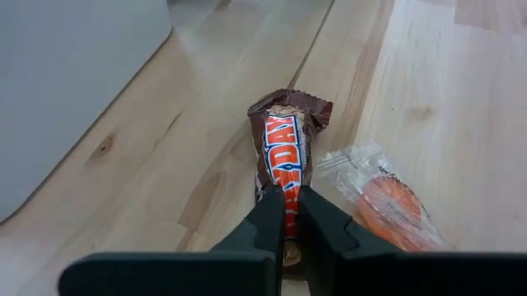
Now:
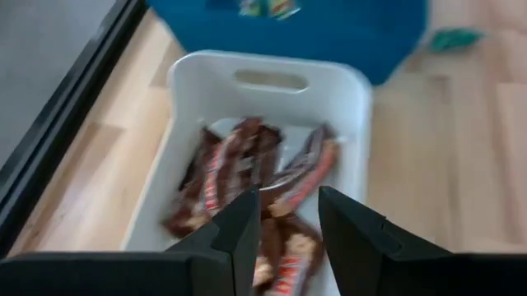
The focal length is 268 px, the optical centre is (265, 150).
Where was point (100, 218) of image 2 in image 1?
out of view
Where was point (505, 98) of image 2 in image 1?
[398, 13]
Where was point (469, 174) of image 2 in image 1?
[317, 76]
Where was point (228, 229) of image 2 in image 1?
on the gripper
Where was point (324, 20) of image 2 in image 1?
out of view
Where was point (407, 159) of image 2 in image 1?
[248, 52]
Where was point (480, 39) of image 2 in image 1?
out of view
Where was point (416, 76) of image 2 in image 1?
out of view
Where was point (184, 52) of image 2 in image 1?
out of view
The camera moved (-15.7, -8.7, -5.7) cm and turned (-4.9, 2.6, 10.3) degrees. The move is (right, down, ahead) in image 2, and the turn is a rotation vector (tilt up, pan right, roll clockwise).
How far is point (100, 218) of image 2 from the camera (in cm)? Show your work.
Same point in image 1: out of view, so can't triangulate
Estimated depth ~ 23.2 cm
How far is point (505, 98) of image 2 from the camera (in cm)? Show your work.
Same point in image 1: (398, 13)
Lens distortion: small
Without the rotation = (398, 13) rotated by (4.9, -2.6, -10.3) degrees = (360, -36)
Disparity in x = 360 - 505 = -145 px
Pixels from centre = 360 - 265 = 95 px
Depth = (focal length * move right - pixels from centre * move ahead) / disparity = (268 * (-15.7) - 95 * (-5.7)) / (-145) = (-4207.6 - (-541.5)) / (-145) = -3666.1 / (-145) = 25.3 cm
